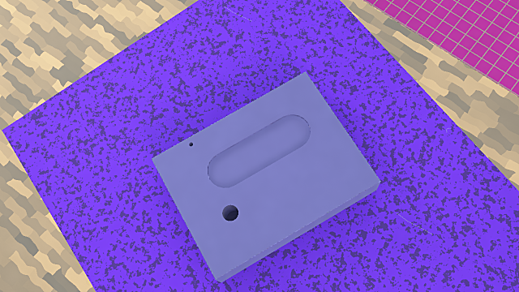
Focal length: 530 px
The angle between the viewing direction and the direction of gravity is 19°.
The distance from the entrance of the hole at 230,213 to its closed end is 1 inch.
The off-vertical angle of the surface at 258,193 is 90°.
